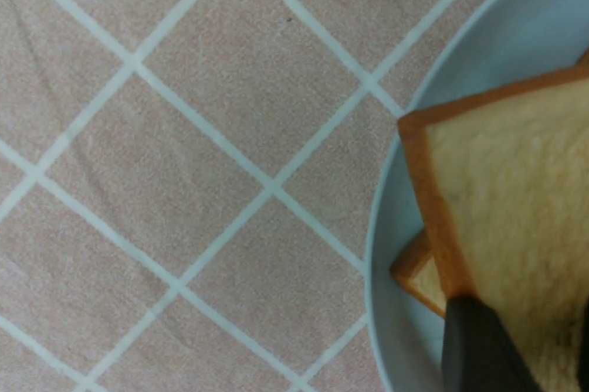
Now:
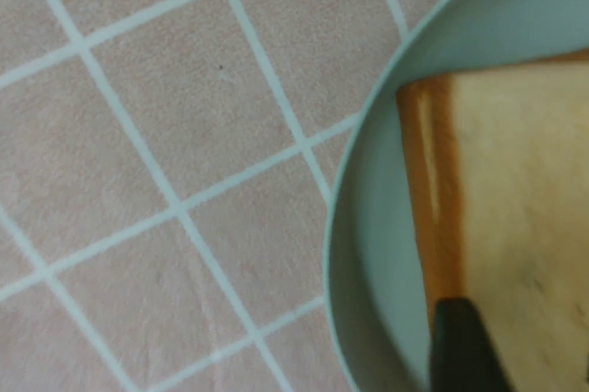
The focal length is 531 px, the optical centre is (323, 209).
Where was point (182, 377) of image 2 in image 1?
out of view
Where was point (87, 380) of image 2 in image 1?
out of view
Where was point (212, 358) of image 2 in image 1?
out of view
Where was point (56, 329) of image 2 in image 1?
out of view
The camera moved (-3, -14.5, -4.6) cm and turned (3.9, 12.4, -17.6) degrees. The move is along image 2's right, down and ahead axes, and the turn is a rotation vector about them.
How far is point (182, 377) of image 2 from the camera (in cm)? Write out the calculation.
In image 1: out of view, so can't triangulate
Estimated depth ≈ 16.5 cm
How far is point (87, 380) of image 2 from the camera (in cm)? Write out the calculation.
In image 1: out of view, so can't triangulate
Estimated depth ≈ 15.7 cm
